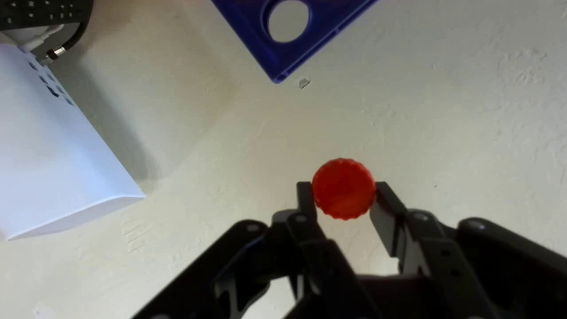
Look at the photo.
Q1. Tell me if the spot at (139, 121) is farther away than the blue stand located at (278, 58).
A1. Yes

